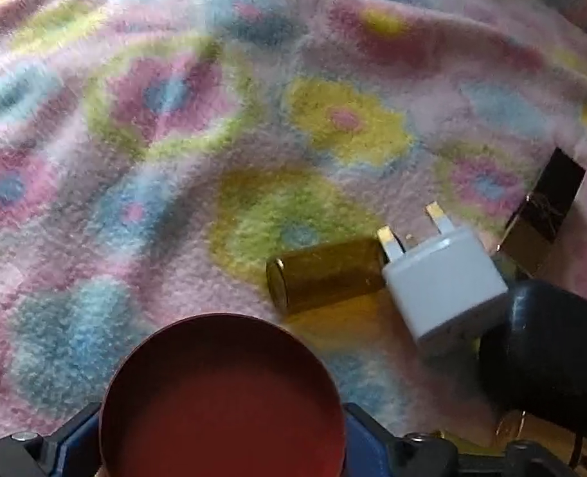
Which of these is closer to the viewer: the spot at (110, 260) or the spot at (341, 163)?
the spot at (110, 260)
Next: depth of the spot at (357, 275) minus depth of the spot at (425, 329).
26 mm
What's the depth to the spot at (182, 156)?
182 mm
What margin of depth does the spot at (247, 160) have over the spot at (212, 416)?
59 mm
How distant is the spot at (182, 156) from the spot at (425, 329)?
110 mm
